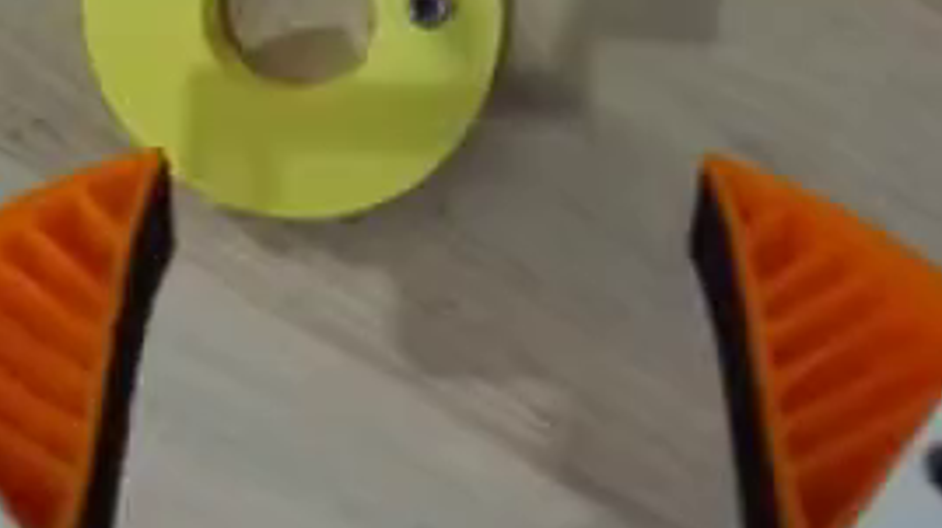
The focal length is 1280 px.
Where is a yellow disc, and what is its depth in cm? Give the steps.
Position in the image: (306, 152)
Edges: (85, 8), (502, 8)
Size in the image = 502 − 85 = 417 px
Physical size ≈ 8.8 cm
Distance from the camera = focal length × physical size ÷ size in the image = 1280 × 8.8 ÷ 417 = 27.0 cm
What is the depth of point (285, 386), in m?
0.307
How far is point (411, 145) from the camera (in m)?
0.270
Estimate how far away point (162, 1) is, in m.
0.269
